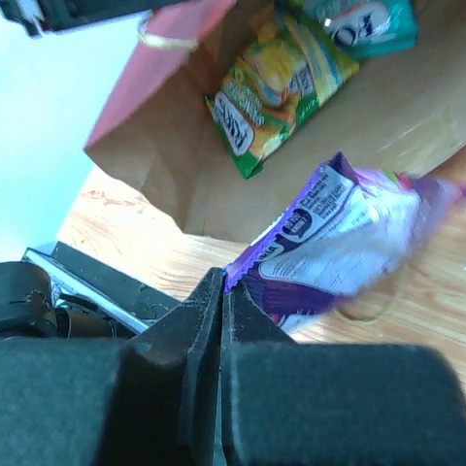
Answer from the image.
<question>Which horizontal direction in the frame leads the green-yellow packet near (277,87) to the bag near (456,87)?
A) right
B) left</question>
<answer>A)</answer>
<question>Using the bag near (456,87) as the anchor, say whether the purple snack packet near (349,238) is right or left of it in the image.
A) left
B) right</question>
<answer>A)</answer>
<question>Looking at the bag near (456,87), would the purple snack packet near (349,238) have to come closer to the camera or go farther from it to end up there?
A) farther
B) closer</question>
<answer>A)</answer>
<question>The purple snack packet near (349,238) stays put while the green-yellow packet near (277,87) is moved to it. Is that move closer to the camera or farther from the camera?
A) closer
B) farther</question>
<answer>A)</answer>
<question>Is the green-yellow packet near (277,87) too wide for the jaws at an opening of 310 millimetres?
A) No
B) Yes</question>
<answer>A)</answer>
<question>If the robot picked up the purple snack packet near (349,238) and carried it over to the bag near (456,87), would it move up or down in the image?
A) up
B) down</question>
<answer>A)</answer>
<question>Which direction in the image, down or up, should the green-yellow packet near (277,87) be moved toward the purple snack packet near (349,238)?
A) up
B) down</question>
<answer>B)</answer>
